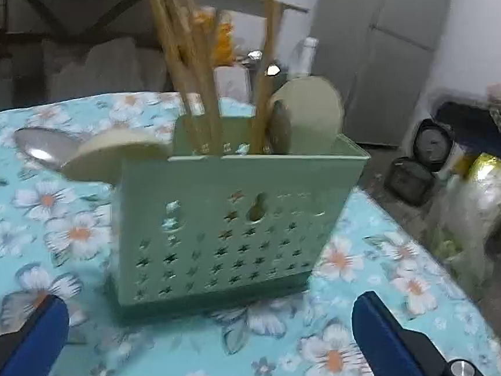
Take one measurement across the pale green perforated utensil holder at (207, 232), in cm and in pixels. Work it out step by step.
Real size: about 15.3 cm
Opposite edges: (235, 117), (241, 303)
Size in the image = sqrt((241 - 235)^2 + (303 - 117)^2) = 186 px
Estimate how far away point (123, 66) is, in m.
1.327
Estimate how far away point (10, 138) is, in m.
0.426
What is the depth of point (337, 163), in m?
0.241
